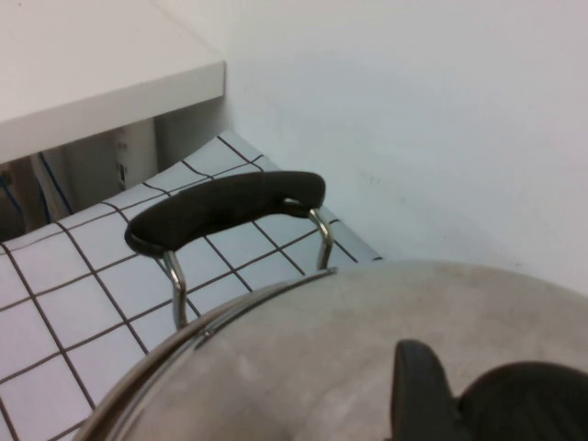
How distant is the white shelf at column 92, row 64 from the pot handle at column 226, row 210? -> ~30.8 cm
How distant is the surface at column 241, row 239 from the surface at column 169, row 242? -> ~23.7 cm
How distant is the surface at column 277, row 186 from the surface at column 14, row 352? -> ~23.5 cm
